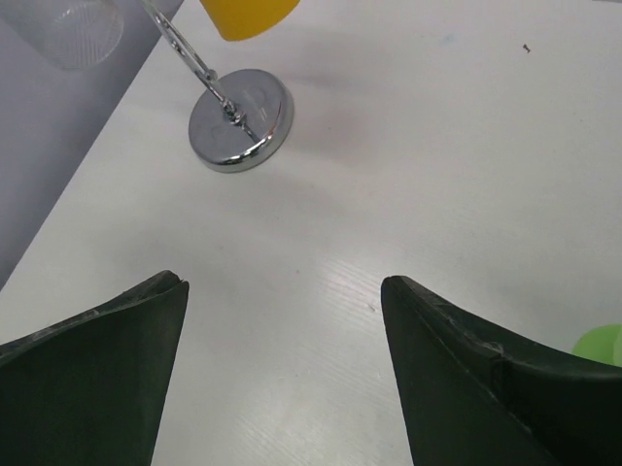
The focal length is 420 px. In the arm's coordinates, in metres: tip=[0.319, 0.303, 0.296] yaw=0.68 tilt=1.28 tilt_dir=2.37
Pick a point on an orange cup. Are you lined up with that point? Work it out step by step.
Orange cup: at (245, 18)
Where the gripper would land if lowered straight down: (397, 354)
Offset right in the picture ≈ -0.069 m
Offset up in the picture ≈ 0.242 m
Picture right, in the arm's axes = (cos(yaw), sin(yaw)) = (cos(0.68), sin(0.68)) = (0.778, 0.629)
Picture up, in the arm's axes = (-sin(yaw), cos(yaw)) = (-0.629, 0.778)
Move = offset right · picture right + offset up · picture up = -0.069 · (0.778, 0.629) + 0.242 · (-0.629, 0.778) = (-0.206, 0.145) m
Goal = tip + move = (0.319, 0.303) + (-0.206, 0.145) = (0.113, 0.448) m
Distance to move = √((-0.206)² + 0.145²) = 0.252 m
Lined up (within 0.02 m)? 0.252 ≥ 0.02, so no
